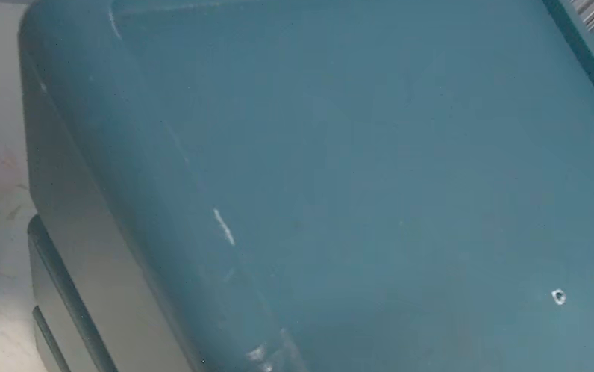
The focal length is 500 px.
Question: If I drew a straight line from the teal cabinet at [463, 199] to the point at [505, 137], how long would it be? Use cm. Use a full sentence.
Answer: The real-world distance between the teal cabinet at [463, 199] and the point at [505, 137] is approximately 3.2 cm.

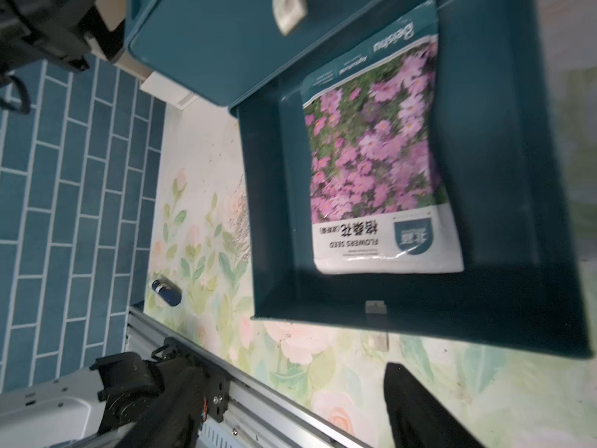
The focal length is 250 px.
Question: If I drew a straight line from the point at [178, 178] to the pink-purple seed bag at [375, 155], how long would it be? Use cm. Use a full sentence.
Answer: The real-world distance between the point at [178, 178] and the pink-purple seed bag at [375, 155] is approximately 48.6 cm.

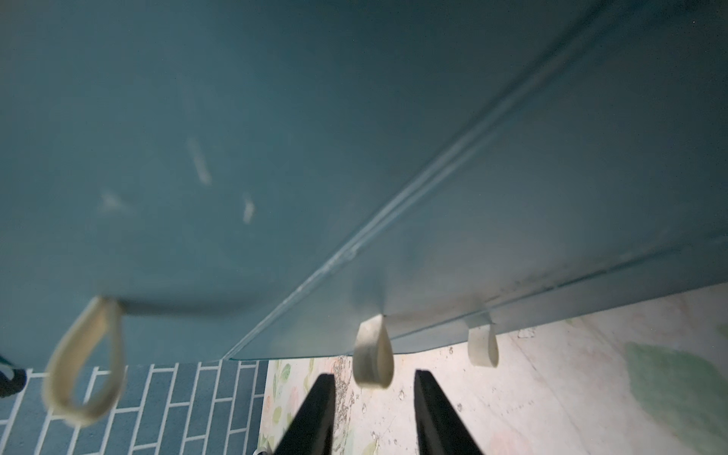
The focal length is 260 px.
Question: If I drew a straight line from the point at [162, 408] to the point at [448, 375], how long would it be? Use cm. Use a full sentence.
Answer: The real-world distance between the point at [162, 408] and the point at [448, 375] is approximately 63.0 cm.

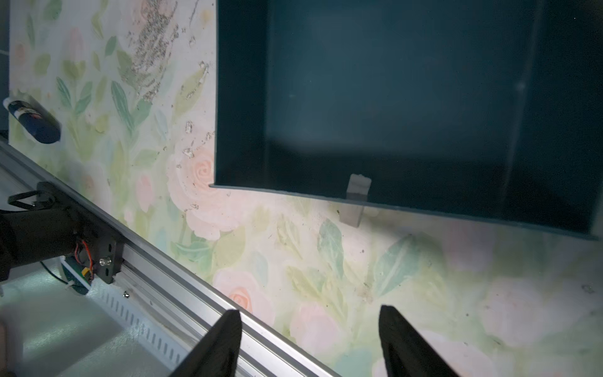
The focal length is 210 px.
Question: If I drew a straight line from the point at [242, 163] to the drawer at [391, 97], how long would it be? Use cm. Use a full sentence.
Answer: The real-world distance between the point at [242, 163] and the drawer at [391, 97] is approximately 11.8 cm.

